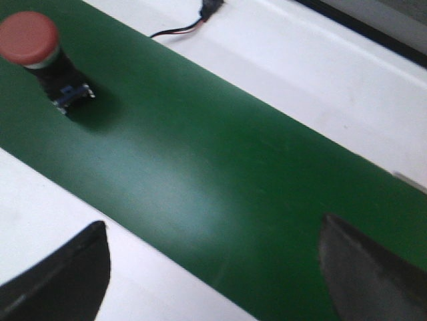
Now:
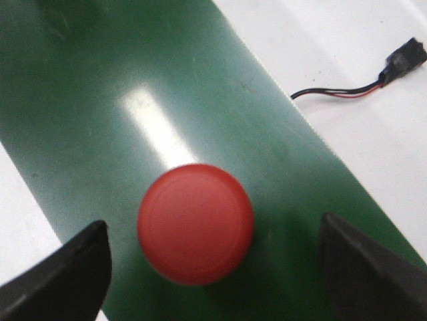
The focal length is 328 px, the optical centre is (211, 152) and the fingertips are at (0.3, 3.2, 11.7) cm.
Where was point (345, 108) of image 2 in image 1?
[189, 41]
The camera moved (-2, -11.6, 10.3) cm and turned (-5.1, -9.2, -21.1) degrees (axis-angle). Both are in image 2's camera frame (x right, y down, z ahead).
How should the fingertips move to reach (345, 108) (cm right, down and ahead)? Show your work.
In image 1: (189, 41)
Lens distortion: small
With the camera's turn undone = (189, 41) rotated by (5.1, 9.2, 21.1) degrees = (290, 16)
Parallax in y = 16 − 108 = -92 px
Pixels from centre = 16 − 152 = -136 px
Depth = (focal length × move down − pixels from centre × move ahead) ÷ parallax = (328 × (-11.6) − (-136) × 10.3) ÷ (-92) = (-3804.8 − (-1400.8)) ÷ (-92) = -2404 ÷ (-92) = 26.1 cm
Right of the camera = (x − centre x) × depth ÷ focal length = (345 − 211) × 26.1 ÷ 328 = 10.7 cm
Down from the camera = (y − centre y) × depth ÷ focal length = (108 − 152) × 26.1 ÷ 328 = -3.5 cm
Offset = (right, down, depth) − fingertips = (10.7, -3.5, 26.1) − (0.3, 3.2, 11.7) = (10.4, -6.7, 14.4) cm
Is that point where the fingertips would close? no
